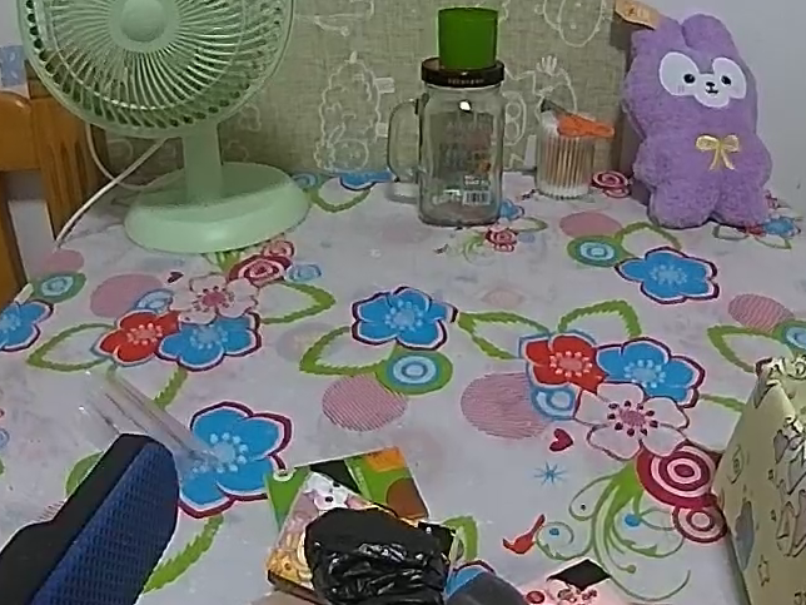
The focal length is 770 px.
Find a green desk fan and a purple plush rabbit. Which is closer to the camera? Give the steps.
Green desk fan: at (160, 49), depth ≈ 50.4 cm
Purple plush rabbit: at (701, 124), depth ≈ 68.7 cm
Comparison: 50.4 < 68.7
Closer to the camera: green desk fan
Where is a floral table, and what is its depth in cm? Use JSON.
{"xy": [361, 325], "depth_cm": 53.3}
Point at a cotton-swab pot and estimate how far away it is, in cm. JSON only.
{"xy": [570, 158], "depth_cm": 73.3}
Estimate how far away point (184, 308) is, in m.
0.54
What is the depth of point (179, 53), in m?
0.51
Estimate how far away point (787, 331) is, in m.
0.54
